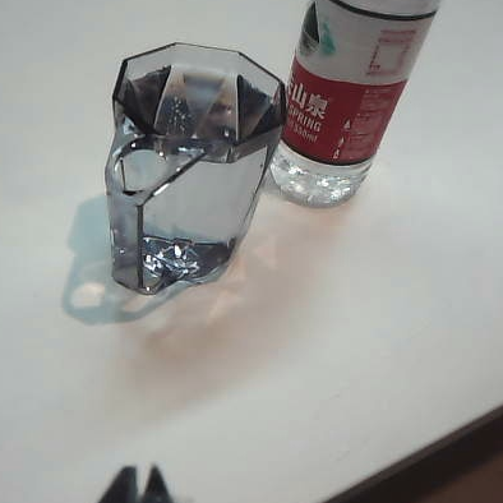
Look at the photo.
Before I go further, how long is the mug, in m? Round it. Answer in a sentence. The estimated length of the mug is 0.12 metres.
